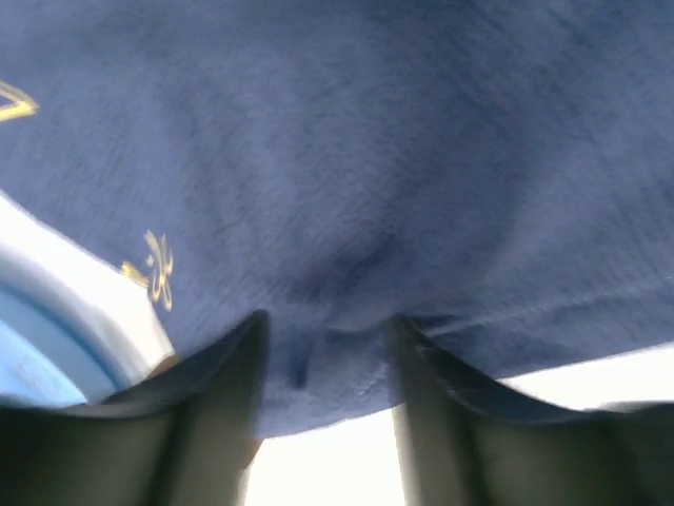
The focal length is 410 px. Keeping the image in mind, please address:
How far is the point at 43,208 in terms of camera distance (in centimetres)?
18.2

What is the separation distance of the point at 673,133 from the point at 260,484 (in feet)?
0.88

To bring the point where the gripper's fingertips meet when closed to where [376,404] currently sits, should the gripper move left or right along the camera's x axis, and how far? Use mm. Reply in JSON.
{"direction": "right", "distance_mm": 19}

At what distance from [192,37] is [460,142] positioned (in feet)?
0.27

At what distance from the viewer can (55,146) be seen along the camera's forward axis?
0.527 feet

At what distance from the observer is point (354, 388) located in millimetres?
159

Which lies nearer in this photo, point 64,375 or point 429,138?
point 429,138

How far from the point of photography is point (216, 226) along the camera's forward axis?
15.0 cm

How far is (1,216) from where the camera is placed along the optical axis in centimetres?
20.4

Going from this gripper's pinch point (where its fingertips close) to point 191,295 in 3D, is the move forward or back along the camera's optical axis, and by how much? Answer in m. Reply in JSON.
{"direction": "forward", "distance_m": 0.021}

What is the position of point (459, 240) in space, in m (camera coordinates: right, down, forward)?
(0.036, -0.005, 0.120)

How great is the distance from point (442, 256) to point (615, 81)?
0.196 feet

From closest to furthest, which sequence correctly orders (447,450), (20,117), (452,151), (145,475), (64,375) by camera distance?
(145,475) → (447,450) → (452,151) → (20,117) → (64,375)

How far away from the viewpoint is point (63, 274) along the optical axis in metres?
0.21

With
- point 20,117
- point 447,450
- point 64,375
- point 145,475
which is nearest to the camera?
point 145,475

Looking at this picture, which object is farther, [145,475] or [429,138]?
[429,138]

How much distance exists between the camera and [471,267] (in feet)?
0.40

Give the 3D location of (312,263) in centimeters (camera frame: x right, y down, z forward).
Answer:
(-0.8, 0.2, 14.1)

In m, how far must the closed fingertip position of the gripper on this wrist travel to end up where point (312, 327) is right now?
0.01

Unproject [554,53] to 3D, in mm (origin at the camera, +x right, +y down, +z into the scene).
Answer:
(49, -46, 92)

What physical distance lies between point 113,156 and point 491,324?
0.480ft

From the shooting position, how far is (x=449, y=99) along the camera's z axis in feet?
0.34

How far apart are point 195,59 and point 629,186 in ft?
0.40

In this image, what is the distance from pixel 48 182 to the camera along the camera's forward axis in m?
0.17

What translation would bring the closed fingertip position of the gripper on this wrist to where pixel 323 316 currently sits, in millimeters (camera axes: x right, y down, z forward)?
(-1, 2, 3)
